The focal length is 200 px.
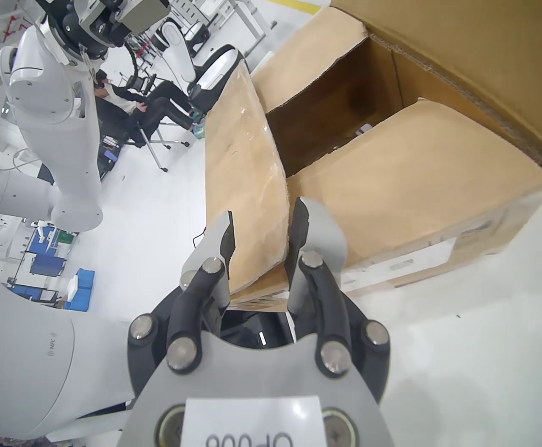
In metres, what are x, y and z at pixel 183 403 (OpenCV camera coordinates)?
(-0.019, 0.046, 0.048)

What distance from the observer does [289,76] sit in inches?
9.12

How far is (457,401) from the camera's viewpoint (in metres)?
0.164

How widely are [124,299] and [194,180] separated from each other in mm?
1422

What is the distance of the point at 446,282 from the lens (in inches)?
7.96

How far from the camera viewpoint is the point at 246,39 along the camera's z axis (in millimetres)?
2425

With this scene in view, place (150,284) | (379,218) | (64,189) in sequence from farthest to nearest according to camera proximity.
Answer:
(150,284) > (64,189) > (379,218)

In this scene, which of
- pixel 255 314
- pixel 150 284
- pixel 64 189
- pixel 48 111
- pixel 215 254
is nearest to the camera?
pixel 215 254

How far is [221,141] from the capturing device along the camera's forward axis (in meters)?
0.248

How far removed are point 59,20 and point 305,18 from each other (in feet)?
7.638

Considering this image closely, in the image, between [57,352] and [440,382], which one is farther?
[57,352]

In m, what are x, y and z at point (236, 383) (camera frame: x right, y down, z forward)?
(-0.007, 0.044, 0.052)

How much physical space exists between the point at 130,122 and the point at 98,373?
2152 millimetres

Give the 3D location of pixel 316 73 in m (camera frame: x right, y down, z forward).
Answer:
(0.058, -0.153, 0.206)

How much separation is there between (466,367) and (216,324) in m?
0.253

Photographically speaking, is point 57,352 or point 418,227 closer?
point 418,227

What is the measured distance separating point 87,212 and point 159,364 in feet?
1.661

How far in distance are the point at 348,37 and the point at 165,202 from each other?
240.3 centimetres

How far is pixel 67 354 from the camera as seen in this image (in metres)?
0.326

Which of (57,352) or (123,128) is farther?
(123,128)

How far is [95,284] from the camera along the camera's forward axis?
274.2 cm

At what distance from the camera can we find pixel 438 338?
0.627 feet

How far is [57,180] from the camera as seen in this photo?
0.366 m
